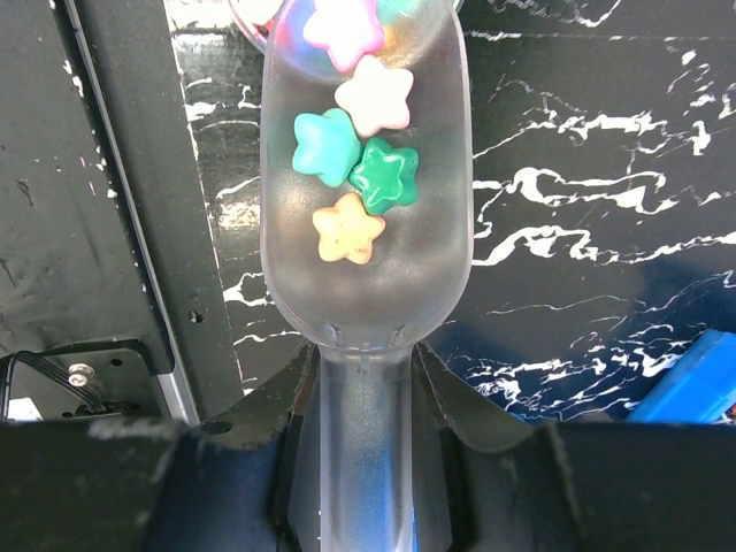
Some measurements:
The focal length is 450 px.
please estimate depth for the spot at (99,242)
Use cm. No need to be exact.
23 cm
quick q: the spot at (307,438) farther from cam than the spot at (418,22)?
no
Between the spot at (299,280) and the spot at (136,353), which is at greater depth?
the spot at (136,353)
